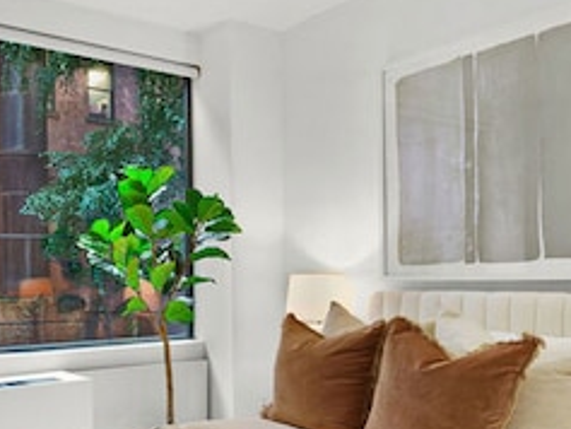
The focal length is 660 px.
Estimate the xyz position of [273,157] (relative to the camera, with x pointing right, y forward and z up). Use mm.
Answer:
(-119, 4433, 357)

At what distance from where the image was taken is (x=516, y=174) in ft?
10.9

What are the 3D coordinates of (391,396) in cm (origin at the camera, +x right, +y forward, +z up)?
(35, 248, -66)

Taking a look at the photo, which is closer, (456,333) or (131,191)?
(456,333)

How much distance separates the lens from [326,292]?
3.78 m

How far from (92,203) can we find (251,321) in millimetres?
1248

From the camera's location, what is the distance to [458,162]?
353 centimetres

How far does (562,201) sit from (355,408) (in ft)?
4.23

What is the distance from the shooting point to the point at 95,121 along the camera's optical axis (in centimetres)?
411

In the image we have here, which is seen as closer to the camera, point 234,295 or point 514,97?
point 514,97

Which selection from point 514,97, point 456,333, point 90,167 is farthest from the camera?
point 90,167

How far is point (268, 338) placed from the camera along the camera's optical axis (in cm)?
425

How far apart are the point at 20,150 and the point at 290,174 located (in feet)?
5.63

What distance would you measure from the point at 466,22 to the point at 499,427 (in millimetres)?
2052

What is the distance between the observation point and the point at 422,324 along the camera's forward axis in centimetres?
294

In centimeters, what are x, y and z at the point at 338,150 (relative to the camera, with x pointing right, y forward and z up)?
(26, 411, 36)

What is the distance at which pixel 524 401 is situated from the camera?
2441 millimetres

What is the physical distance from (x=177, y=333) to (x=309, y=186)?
130cm

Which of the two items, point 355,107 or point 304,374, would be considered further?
point 355,107

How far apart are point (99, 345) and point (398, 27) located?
248 centimetres

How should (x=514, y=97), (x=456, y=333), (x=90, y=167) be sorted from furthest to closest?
1. (x=90, y=167)
2. (x=514, y=97)
3. (x=456, y=333)

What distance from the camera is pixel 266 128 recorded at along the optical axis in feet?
14.5

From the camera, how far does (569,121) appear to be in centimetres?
318
